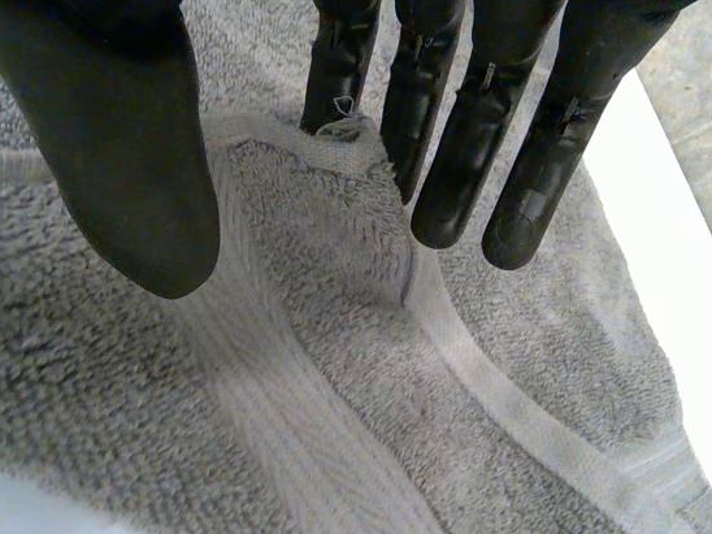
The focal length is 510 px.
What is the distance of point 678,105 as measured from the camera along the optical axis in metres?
0.59

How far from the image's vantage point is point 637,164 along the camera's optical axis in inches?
18.42

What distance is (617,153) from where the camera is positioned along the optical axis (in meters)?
0.44

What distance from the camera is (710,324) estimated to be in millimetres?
433

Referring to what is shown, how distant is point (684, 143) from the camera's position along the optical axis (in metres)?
0.58

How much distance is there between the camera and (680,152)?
58.2 centimetres

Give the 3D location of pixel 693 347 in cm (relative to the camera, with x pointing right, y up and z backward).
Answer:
(25.4, -6.1, -38.5)

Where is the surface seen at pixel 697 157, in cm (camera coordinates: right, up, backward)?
(37.7, 12.1, -56.9)

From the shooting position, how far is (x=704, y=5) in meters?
0.57

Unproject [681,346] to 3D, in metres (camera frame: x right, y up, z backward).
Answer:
(0.236, -0.057, -0.371)

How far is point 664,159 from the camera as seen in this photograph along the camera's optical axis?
0.55 metres

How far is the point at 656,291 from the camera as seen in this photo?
0.38 metres
